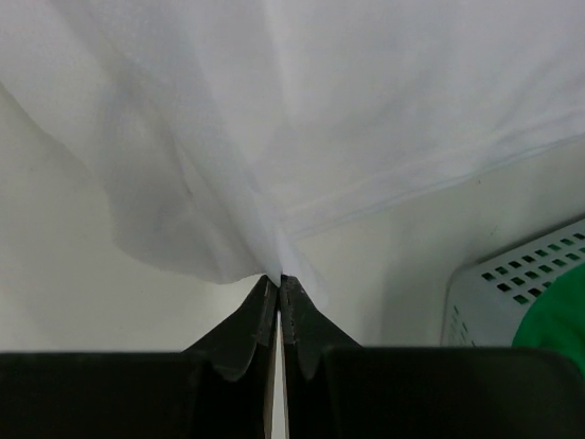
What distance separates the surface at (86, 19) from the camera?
5.3 inches.
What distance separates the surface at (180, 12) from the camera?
5.7 inches.
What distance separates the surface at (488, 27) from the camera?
7.6 inches.
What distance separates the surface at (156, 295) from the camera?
8.4 inches.
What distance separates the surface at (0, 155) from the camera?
5.8 inches.
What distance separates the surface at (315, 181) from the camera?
8.2 inches.
